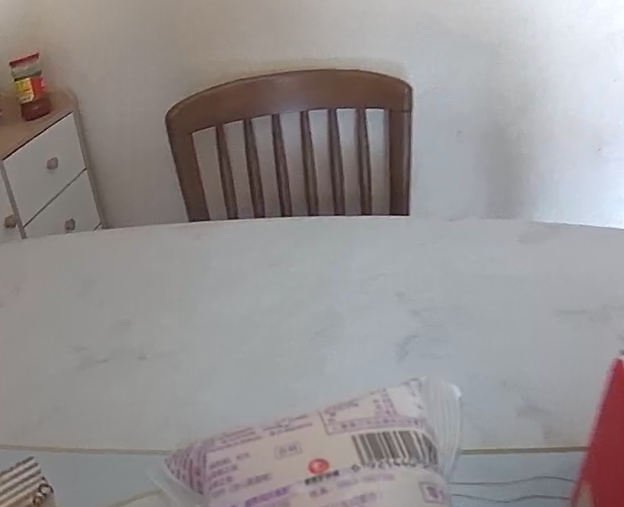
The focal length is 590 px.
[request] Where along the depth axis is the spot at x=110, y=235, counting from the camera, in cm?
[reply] 60.0
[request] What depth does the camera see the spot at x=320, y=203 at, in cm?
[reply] 121.2
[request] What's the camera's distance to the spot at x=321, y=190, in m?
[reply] 1.204
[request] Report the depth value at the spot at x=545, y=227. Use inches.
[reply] 20.9
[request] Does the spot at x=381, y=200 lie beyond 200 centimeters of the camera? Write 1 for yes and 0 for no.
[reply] 0
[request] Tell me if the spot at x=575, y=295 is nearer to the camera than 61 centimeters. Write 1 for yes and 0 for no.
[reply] 1
